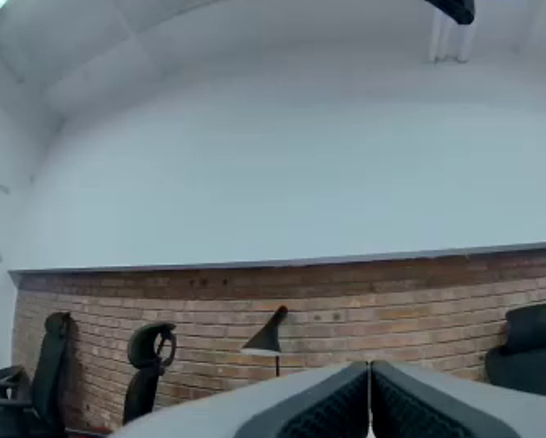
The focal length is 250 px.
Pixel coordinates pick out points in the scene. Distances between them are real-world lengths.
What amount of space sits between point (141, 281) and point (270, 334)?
3.083ft

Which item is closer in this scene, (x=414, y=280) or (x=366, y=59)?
(x=414, y=280)

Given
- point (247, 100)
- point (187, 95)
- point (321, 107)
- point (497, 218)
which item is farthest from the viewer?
point (187, 95)

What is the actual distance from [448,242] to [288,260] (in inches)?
26.03

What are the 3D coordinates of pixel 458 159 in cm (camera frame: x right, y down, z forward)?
(84.4, -31.1, 92.3)

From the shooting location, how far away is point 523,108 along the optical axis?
903 millimetres

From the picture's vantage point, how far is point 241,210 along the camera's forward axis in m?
1.194

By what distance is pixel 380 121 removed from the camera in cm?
116.6

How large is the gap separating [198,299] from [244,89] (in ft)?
4.356

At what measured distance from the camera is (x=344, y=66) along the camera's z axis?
4.812 feet

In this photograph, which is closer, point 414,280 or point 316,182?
point 414,280

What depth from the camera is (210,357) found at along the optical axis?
42.95 inches

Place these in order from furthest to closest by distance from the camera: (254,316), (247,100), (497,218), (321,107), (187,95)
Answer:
(187,95) > (247,100) > (321,107) > (254,316) > (497,218)

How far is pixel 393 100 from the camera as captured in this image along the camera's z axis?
1210 mm

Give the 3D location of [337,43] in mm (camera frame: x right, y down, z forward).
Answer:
(385, -1328, 1621)

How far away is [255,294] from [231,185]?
1.784 ft

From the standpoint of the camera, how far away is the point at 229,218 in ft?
3.927

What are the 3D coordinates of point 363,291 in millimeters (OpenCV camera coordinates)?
(372, 313, 965)

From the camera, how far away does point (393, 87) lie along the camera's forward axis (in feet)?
4.124

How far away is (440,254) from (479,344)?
0.432 metres

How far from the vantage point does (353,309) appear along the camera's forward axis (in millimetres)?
949

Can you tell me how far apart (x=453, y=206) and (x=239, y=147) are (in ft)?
3.690
